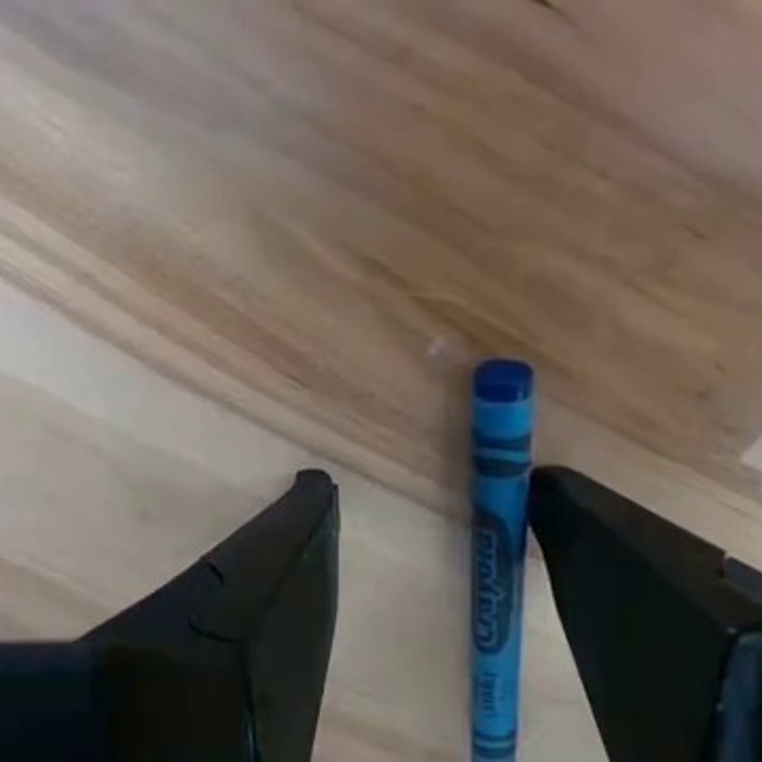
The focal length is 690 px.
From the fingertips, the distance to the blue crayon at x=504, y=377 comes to 2.5 cm.
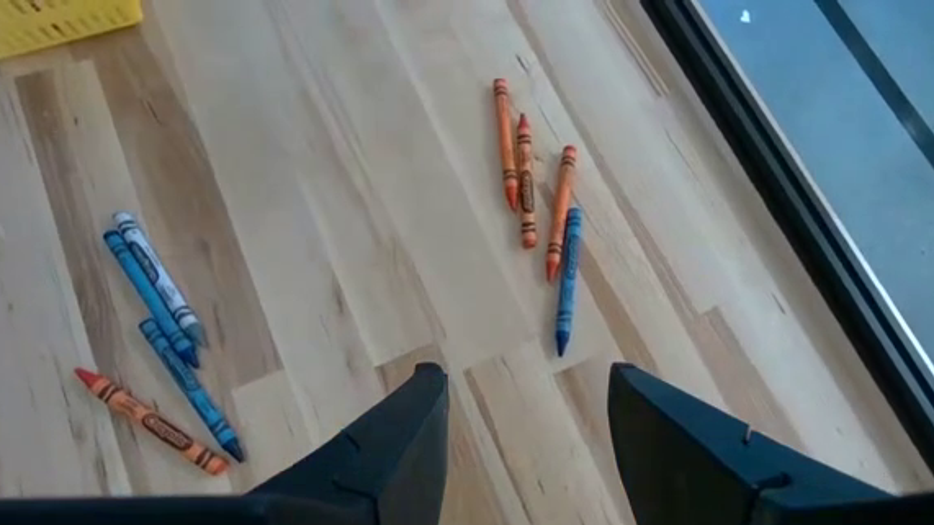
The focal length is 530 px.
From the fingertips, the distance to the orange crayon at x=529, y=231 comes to 21.8 cm.
